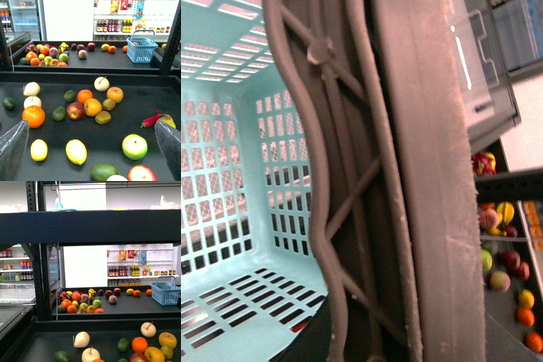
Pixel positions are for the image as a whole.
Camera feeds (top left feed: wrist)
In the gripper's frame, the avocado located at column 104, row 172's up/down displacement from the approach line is 15 in down.
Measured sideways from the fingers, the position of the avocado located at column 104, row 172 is 3 in to the right.
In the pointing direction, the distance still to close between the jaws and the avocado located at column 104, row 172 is 8 in.
